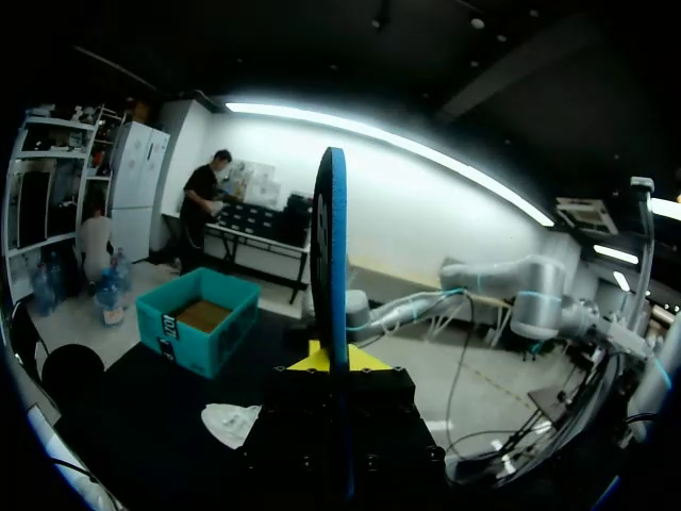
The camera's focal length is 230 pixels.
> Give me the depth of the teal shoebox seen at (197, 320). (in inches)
About 26.9 inches
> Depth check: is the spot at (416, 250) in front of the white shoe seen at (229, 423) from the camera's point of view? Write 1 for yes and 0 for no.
0
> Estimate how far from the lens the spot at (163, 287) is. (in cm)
About 56.3 centimeters
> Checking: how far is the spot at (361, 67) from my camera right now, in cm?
About 207.3 centimeters
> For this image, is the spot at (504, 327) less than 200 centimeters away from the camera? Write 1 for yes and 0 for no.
0
